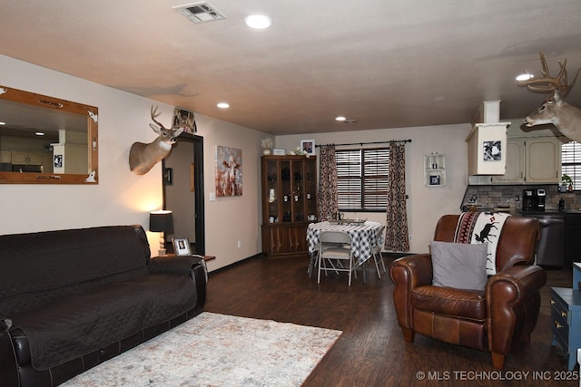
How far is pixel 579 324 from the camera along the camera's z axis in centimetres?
263

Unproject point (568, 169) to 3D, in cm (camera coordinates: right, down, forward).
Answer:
(472, -42, 641)

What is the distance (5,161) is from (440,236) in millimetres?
3946

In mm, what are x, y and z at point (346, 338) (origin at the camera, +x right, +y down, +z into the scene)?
(494, 1285, 3340)

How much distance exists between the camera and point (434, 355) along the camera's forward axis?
2.97 metres

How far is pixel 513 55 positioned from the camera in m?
3.20

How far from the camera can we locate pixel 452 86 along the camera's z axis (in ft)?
13.7

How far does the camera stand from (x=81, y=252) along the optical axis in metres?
3.32

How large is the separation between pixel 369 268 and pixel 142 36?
474 centimetres

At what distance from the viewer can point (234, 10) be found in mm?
2361

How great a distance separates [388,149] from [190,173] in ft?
13.9

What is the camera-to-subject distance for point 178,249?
4.54 meters

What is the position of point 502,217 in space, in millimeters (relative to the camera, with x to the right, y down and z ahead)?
(1971, 219, 3512)

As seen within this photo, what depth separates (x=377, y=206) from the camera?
24.3ft

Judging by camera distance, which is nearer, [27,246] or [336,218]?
[27,246]

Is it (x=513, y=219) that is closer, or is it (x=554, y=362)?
(x=554, y=362)

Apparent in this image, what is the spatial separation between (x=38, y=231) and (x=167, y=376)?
72.5 inches

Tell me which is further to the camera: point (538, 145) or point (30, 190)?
point (538, 145)

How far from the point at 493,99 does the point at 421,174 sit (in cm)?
240

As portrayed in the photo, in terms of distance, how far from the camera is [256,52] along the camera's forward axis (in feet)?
10.1

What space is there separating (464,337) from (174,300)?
7.98 feet

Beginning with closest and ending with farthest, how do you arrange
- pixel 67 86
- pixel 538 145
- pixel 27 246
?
pixel 27 246 < pixel 67 86 < pixel 538 145

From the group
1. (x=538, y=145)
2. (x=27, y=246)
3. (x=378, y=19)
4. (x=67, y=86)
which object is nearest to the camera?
(x=378, y=19)
